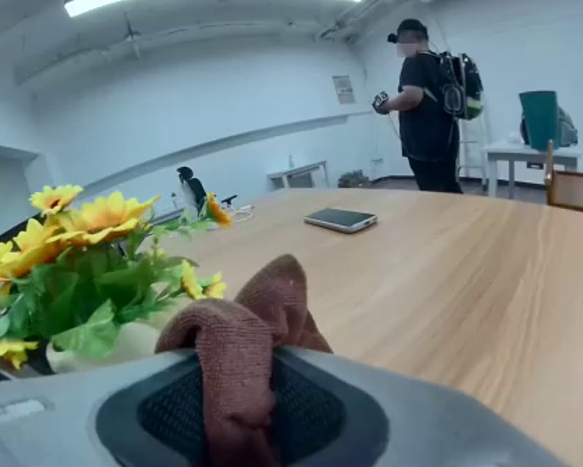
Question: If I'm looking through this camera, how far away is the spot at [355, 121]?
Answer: 4.01 m.

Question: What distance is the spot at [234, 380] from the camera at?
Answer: 0.07 m.

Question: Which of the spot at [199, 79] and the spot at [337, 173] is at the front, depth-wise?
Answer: The spot at [199, 79].

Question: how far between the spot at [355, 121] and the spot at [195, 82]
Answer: 3.05 m.

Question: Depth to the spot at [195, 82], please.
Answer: 2.47 m.

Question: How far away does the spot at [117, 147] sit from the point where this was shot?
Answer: 2.14 m.

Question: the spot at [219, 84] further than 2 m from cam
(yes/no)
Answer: Yes.

